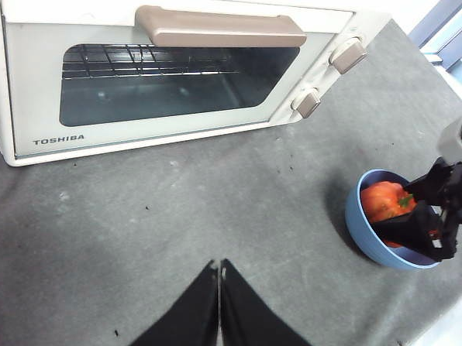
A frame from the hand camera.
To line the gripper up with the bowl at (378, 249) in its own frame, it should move 18cm to the right and 14cm down.
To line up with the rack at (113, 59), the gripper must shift left.
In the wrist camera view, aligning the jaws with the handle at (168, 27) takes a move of 3cm to the left and 9cm up.
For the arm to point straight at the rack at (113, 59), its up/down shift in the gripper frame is 7cm up.
